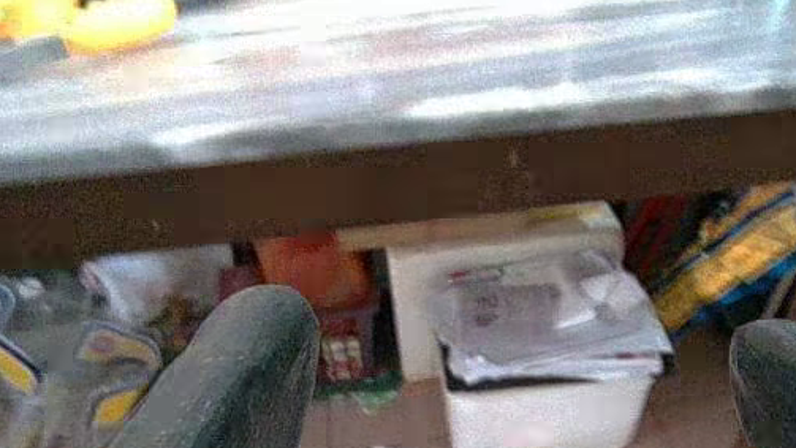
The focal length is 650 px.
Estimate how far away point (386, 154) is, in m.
0.36
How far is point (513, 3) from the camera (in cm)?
49.4
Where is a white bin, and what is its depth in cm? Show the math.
Position in the image: (504, 428)
Edge pixels: (449, 421), (638, 425)
Size in pixels = √((638 - 449)² + (425 - 421)²) = 189 px
True size ≈ 28.7 cm
Distance = focal length × true size / size in pixels = 650 × 28.7 / 189 = 98.7 cm
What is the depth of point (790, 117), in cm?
39.9
